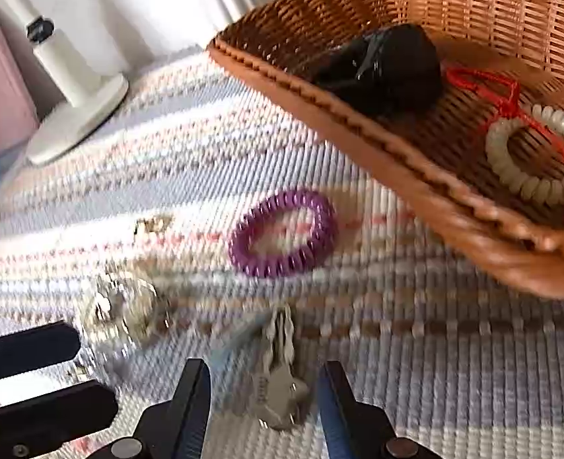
- Distance from camera to the point at column 141, row 228: does it exceed 50 centimeters?
(1) Yes (2) No
- 2
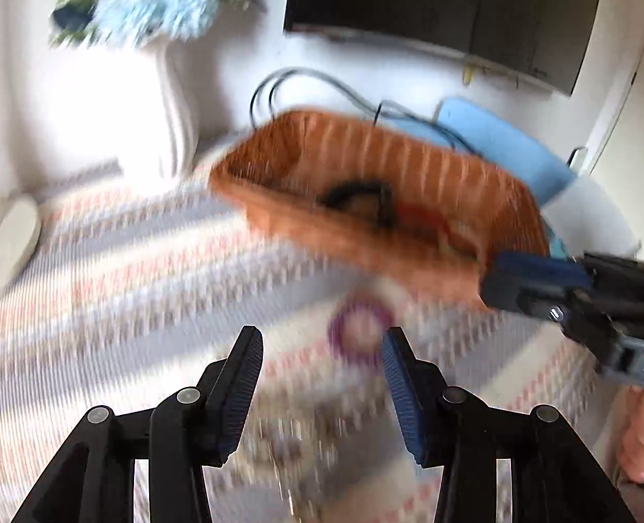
- Distance from camera to the point at column 491, row 44: does it exceed 19 centimeters?
(1) No (2) Yes
- 2
